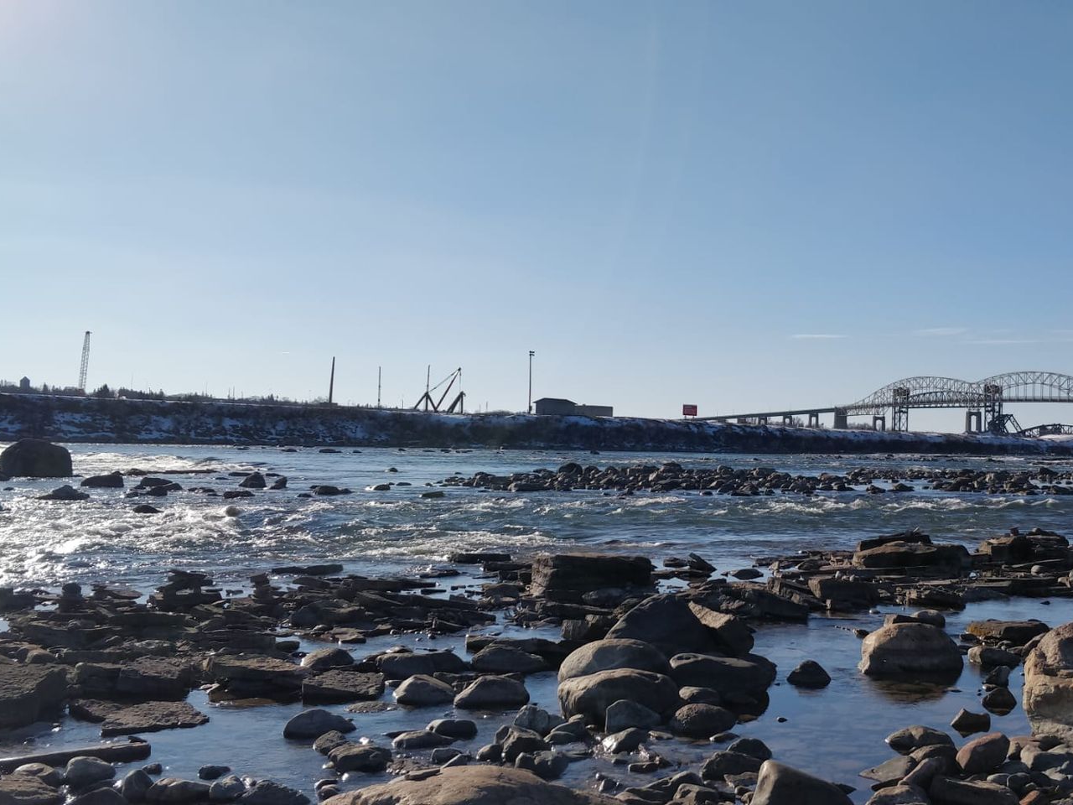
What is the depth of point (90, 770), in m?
6.74
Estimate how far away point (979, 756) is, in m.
7.14
